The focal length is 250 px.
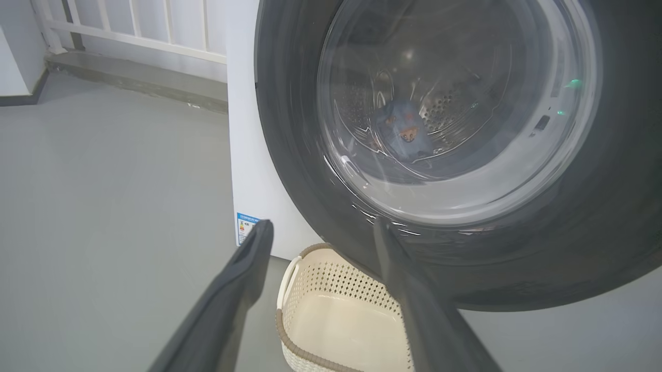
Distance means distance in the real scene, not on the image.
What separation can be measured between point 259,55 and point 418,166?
32.5 centimetres

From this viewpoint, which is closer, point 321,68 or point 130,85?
point 321,68

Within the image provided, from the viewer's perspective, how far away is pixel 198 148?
89.8 centimetres

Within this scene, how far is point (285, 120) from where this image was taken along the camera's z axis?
1.258ft

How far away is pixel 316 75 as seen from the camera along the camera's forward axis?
1.201ft

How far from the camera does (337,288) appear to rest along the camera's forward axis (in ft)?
1.87

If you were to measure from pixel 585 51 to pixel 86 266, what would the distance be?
3.000 ft

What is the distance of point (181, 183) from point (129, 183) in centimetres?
14.1

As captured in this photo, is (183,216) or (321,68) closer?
(321,68)

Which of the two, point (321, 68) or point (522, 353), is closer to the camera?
point (321, 68)

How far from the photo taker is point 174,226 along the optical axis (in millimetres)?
644

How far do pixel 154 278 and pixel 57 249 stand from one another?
235 mm

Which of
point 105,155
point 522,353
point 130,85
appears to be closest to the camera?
point 522,353

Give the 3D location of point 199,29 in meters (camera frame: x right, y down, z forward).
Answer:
(-0.475, -0.545, 0.897)

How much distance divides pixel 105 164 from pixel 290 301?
2.430ft

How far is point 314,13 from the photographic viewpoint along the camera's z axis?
318mm

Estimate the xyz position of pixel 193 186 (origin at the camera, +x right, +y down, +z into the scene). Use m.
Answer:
(-0.417, 0.019, 0.768)

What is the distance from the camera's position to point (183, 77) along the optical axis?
1.14 metres

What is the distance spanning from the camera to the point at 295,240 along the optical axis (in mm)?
564

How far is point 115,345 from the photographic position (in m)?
0.42

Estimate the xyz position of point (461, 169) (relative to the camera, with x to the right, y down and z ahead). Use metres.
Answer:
(0.229, -0.019, 0.444)

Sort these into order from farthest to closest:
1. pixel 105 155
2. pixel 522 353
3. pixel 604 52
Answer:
pixel 105 155 → pixel 522 353 → pixel 604 52

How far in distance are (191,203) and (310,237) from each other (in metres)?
0.40
